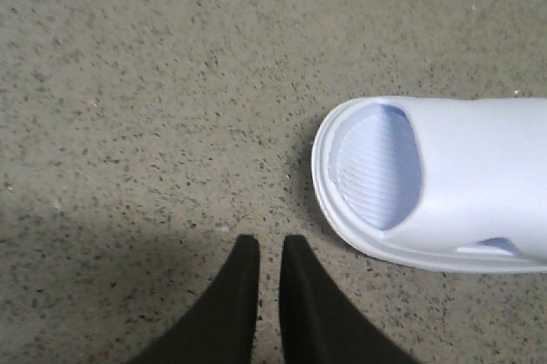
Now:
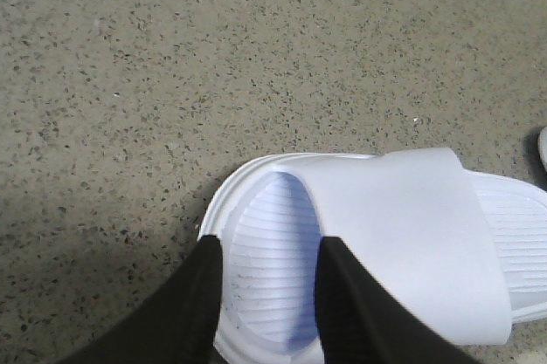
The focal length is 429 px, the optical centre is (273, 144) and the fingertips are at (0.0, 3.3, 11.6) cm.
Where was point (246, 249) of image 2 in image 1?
[351, 155]
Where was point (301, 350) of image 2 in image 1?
[392, 228]
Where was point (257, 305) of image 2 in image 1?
[357, 194]
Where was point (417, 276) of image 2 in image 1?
[501, 183]
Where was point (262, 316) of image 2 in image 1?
[362, 203]
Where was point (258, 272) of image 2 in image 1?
[359, 174]
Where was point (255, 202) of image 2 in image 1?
[361, 124]
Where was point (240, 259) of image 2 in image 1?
[346, 160]
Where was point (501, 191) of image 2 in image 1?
out of view
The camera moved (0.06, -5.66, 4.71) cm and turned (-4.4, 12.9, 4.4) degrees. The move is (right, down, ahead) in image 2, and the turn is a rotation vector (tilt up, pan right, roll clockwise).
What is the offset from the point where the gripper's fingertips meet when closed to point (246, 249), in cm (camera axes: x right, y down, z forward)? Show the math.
In image 1: (351, 155)
Lens distortion: small
With the camera's turn undone = (351, 155) rotated by (4.4, -12.9, -4.4) degrees = (253, 120)
Disparity in y = 120 - 249 = -129 px
Pixels from centre = 120 - 144 = -24 px
Depth = (focal length * move down - pixels from centre * move ahead) / disparity = (429 * (-5.66) - (-24) * 4.71) / (-129) = (-2428.14 - (-113.04)) / (-129) = -2315.1 / (-129) = 17.9 cm
Right of the camera = (x - centre x) * depth / focal length = (246 - 273) * 17.9 / 429 = -1.1 cm
Down from the camera = (y - centre y) * depth / focal length = (249 - 144) * 17.9 / 429 = 4.4 cm
Offset = (right, down, depth) - fingertips = (-1.1, 4.4, 17.9) - (0.0, 3.3, 11.6) = (-1.1, 1.1, 6.3) cm
Between the fingers? no
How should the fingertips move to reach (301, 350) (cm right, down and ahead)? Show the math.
In image 1: (392, 228)
Lens distortion: small
With the camera's turn undone = (392, 228) rotated by (4.4, -12.9, -4.4) degrees = (296, 186)
Disparity in y = 186 - 350 = -164 px
Pixels from centre = 186 - 144 = 42 px
Depth = (focal length * move down - pixels from centre * move ahead) / disparity = (429 * (-5.66) - 42 * 4.71) / (-164) = (-2428.14 - 197.82) / (-164) = -2625.96 / (-164) = 16.0 cm
Right of the camera = (x - centre x) * depth / focal length = (301 - 273) * 16.0 / 429 = 1.0 cm
Down from the camera = (y - centre y) * depth / focal length = (350 - 144) * 16.0 / 429 = 7.7 cm
Offset = (right, down, depth) - fingertips = (1.0, 7.7, 16.0) - (0.0, 3.3, 11.6) = (1.0, 4.4, 4.4) cm
Between the fingers? no
